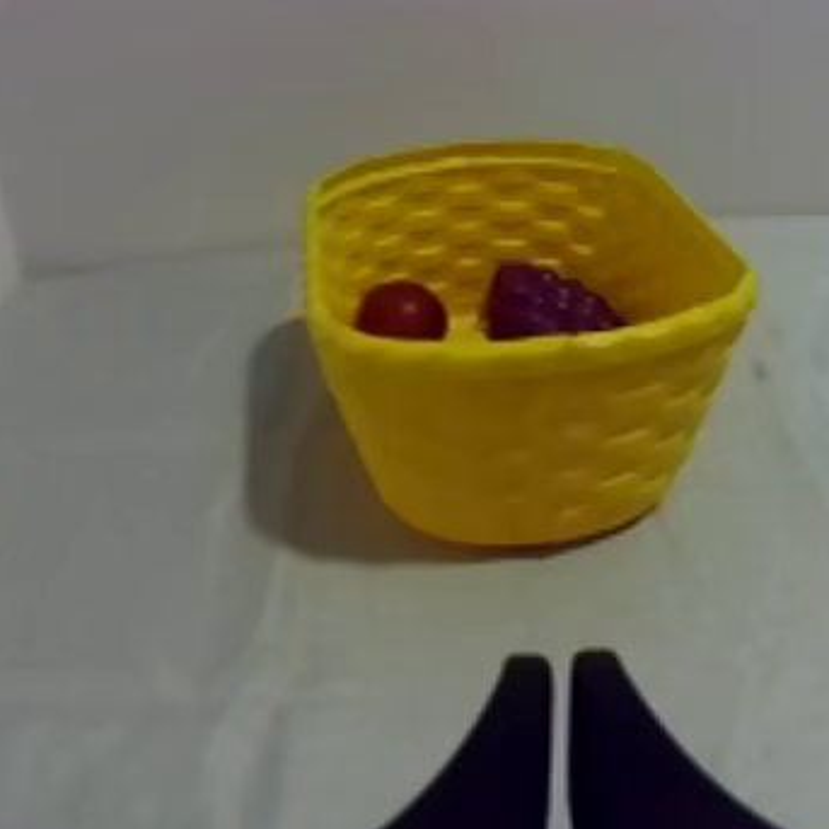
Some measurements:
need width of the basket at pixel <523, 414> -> The width of the basket at pixel <523, 414> is 16.5cm.
